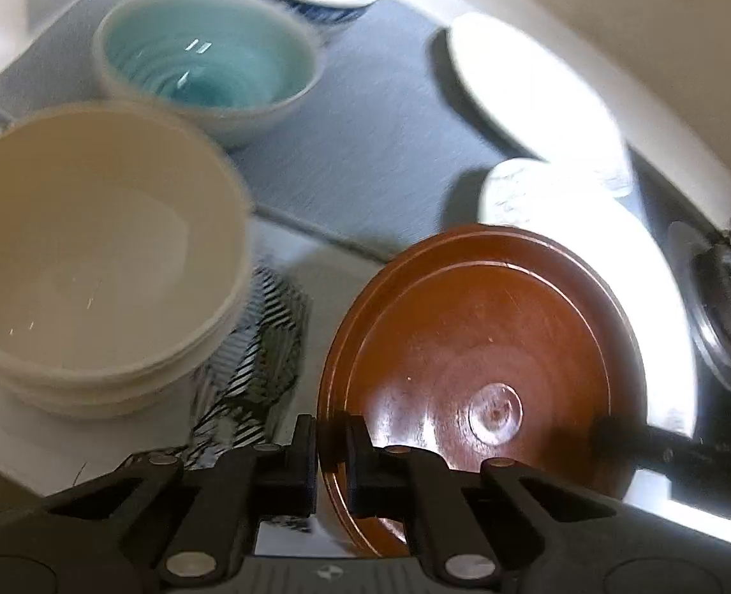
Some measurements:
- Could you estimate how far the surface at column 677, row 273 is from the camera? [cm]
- Roughly 39.5 cm from the viewpoint.
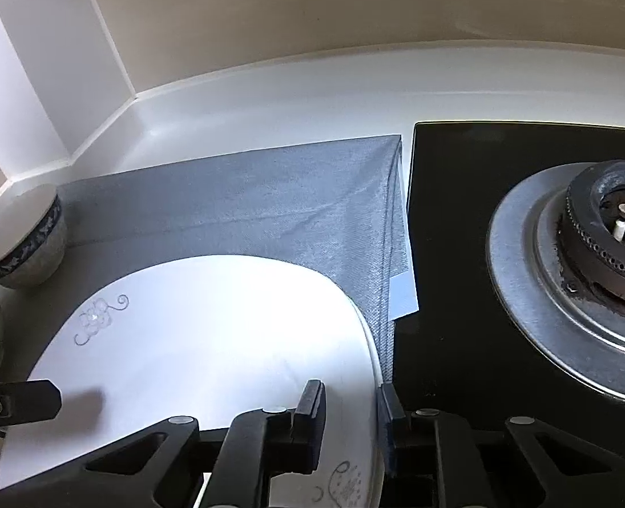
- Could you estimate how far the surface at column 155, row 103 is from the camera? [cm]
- Roughly 51.2 cm from the viewpoint.
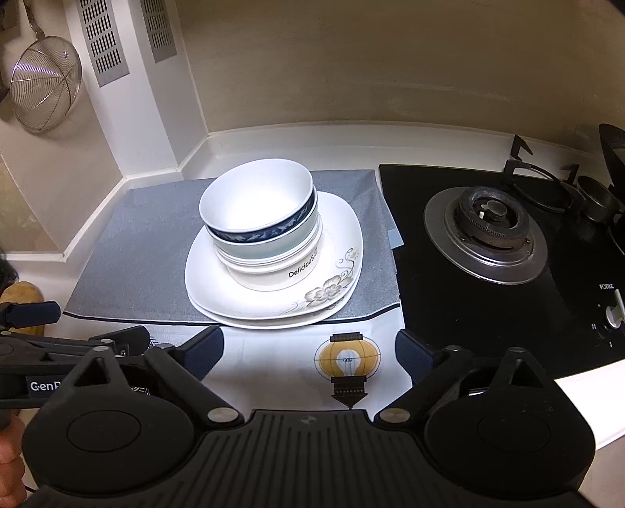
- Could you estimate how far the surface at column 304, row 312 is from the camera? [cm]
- Roughly 28.6 cm from the viewpoint.
